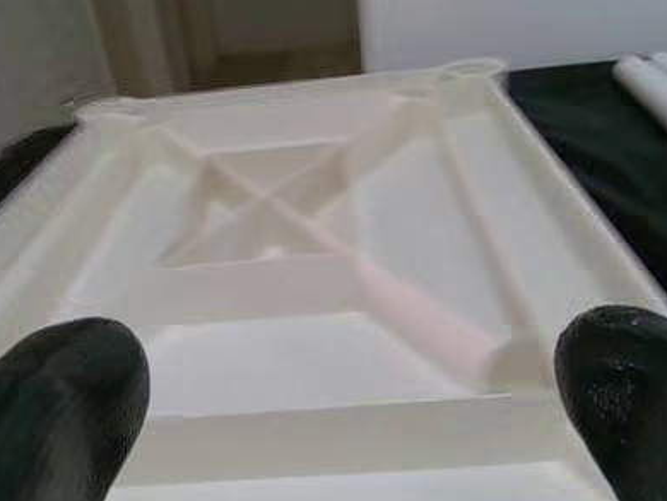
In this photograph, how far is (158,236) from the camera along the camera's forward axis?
394 millimetres

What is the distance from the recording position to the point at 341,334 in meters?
0.299

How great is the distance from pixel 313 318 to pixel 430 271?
0.213 ft

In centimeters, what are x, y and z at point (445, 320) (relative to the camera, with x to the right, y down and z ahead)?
(4.8, 3.0, 29.9)

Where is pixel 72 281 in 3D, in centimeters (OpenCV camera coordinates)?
(-13.6, 1.6, 35.7)

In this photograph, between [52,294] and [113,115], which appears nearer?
[52,294]

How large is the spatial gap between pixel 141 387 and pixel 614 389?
6.3cm

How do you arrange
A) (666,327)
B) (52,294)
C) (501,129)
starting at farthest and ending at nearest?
(501,129)
(52,294)
(666,327)

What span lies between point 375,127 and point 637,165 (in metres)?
0.171

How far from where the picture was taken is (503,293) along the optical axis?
12.18 inches

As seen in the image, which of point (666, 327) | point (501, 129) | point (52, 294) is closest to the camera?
point (666, 327)

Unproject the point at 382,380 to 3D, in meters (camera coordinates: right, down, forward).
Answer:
(0.019, 0.050, 0.269)

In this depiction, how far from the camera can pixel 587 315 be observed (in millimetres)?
95

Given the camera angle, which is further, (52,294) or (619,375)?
(52,294)

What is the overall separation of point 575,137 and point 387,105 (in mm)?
131

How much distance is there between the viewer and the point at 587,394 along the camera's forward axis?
0.310ft

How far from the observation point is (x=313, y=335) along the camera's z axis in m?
0.300

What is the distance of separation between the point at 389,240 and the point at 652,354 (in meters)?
0.291

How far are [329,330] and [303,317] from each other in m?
0.016

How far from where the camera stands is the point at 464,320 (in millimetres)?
296

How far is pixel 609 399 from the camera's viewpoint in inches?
3.53

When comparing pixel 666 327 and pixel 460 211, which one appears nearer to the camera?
pixel 666 327

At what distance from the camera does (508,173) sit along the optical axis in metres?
0.406
